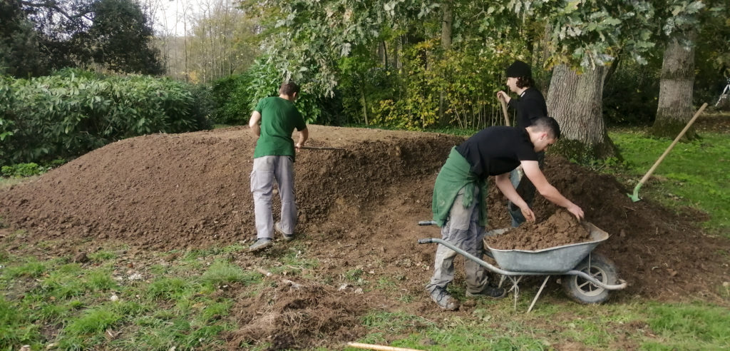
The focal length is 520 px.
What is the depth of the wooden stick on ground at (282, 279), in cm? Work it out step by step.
Endpoints: (255, 269), (302, 287)
True size: about 38.9 cm
Size in pixels = sqrt((302 - 255)^2 + (287 - 269)^2) = 50 px
Distance from the camera = focal length * true size / size in pixels = 520 * 38.9 / 50 = 404.6 cm
